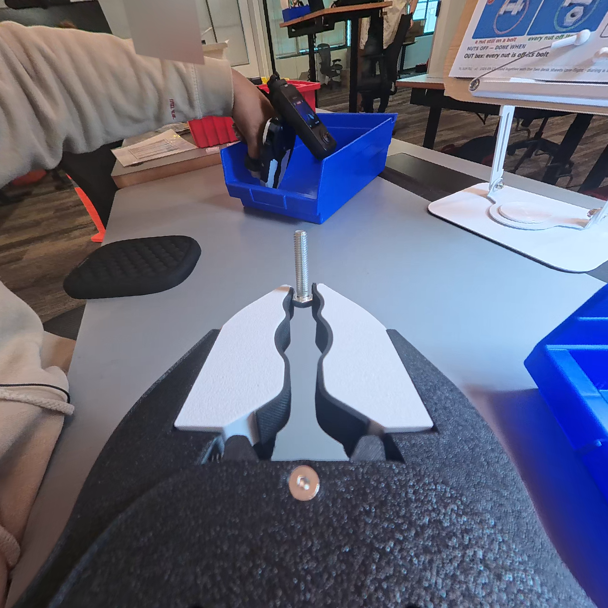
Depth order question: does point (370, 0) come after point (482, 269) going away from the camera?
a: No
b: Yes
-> b
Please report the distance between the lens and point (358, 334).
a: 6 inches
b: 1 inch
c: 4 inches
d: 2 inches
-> c
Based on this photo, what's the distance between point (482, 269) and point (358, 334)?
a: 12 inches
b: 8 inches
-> a
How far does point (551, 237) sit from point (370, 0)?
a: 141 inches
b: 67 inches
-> a
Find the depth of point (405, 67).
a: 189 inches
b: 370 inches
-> a
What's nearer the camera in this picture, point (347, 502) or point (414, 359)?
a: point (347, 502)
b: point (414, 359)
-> a
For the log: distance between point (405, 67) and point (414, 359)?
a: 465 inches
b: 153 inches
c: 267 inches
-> c
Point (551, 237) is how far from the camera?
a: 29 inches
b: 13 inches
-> b
